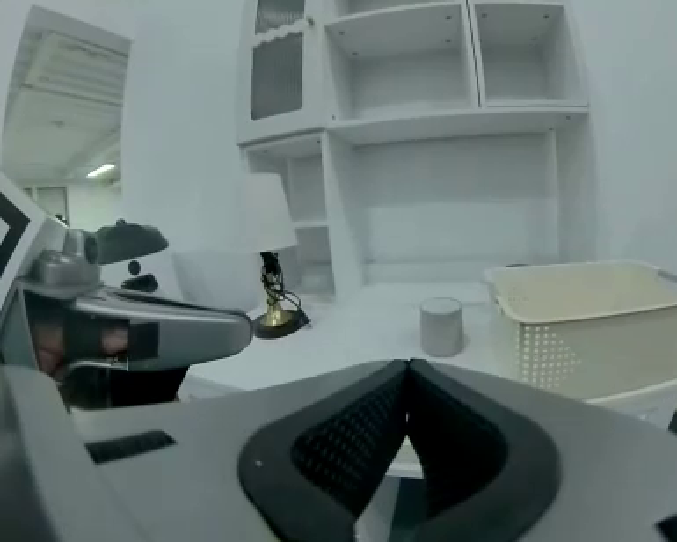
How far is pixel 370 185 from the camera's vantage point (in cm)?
89.8

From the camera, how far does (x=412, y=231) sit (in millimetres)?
879

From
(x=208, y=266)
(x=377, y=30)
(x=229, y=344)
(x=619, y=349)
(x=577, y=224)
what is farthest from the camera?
(x=208, y=266)

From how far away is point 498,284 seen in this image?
475mm

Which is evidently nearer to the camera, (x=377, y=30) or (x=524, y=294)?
(x=524, y=294)

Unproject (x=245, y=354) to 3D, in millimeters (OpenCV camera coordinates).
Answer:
(-210, 185, 604)

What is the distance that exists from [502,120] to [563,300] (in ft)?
1.602

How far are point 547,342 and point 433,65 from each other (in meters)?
0.893

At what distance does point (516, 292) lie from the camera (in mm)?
465

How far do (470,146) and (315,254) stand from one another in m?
0.684

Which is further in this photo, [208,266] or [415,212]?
[208,266]

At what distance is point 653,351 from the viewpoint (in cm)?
20.0

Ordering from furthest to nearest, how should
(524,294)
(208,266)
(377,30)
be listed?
(208,266)
(377,30)
(524,294)

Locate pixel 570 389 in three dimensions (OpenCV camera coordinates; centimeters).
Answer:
(29.9, 17.9, 26.4)

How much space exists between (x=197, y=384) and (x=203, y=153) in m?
1.036

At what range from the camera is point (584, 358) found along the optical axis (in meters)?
0.242

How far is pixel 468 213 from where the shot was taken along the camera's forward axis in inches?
30.97

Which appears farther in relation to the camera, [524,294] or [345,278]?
[345,278]

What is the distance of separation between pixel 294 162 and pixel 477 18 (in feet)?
2.553

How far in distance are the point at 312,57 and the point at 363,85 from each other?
0.867 ft

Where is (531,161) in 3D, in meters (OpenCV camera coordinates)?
(0.611, -0.350, 0.654)

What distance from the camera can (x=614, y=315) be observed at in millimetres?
210

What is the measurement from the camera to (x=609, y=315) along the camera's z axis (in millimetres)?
213
